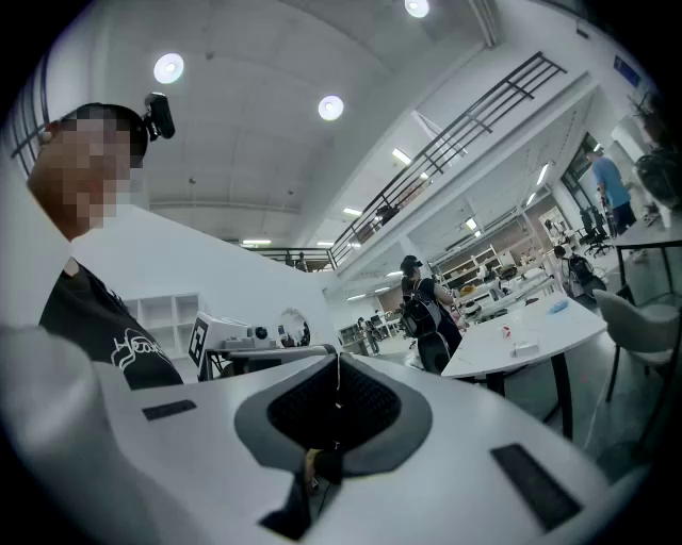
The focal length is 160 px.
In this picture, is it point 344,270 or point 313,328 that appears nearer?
point 313,328

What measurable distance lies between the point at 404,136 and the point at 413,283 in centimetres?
492.5

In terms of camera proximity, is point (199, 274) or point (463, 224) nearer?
point (199, 274)

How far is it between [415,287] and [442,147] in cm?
320.8

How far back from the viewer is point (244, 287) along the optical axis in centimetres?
187.2

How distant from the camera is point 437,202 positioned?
2.550 metres

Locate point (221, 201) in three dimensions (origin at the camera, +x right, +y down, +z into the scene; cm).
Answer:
(-392.0, -251.7, 436.6)

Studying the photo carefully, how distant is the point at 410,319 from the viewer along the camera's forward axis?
4.748 ft

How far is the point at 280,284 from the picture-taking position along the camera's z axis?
2.242 meters

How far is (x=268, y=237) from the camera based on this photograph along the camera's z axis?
6655mm

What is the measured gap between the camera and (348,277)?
183.09 inches

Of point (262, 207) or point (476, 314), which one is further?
point (262, 207)

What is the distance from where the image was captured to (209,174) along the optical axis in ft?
11.264

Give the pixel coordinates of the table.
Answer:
[554,331]

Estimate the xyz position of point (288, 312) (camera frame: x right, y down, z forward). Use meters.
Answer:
(-0.685, 0.474, 2.088)

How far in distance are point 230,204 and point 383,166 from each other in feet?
17.279

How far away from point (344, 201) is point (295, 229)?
2.405 metres

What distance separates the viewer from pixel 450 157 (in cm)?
236.5
